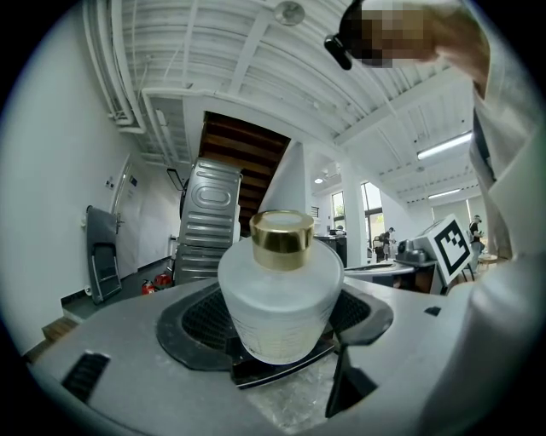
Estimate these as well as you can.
Depth to the surface at (230, 146), please. Round it.
Roughly 165 centimeters from the viewpoint.
The surface at (314, 188): more than 300 centimeters from the lens or not?
Yep
What's the range from the camera to the surface at (194, 235)? Round it.
Approximately 96 centimeters.
Give me the range from the camera to the surface at (381, 134). Round it.
I'd estimate 148 centimeters.
Which is closest to the camera between the surface at (370, 176) and the surface at (281, 135)?
Closer: the surface at (281, 135)
